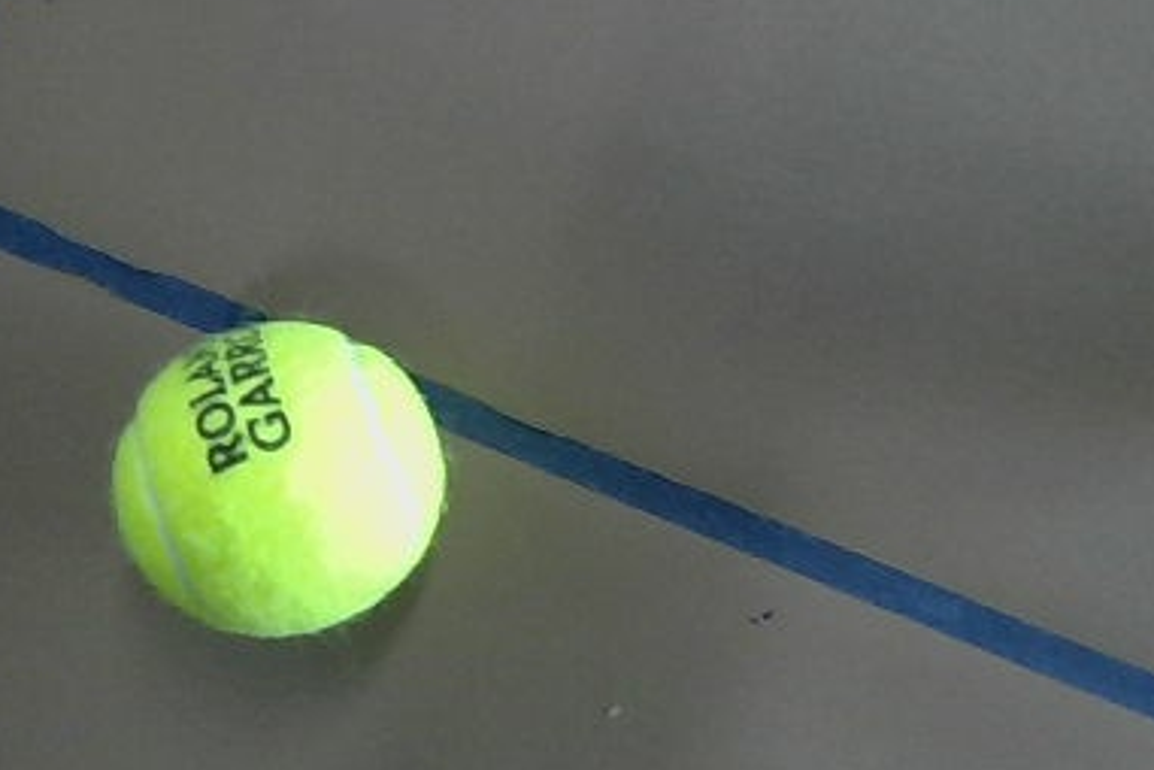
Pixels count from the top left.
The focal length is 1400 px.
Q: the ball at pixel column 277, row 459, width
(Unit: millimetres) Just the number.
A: 67
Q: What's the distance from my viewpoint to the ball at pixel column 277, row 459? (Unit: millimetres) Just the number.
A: 281
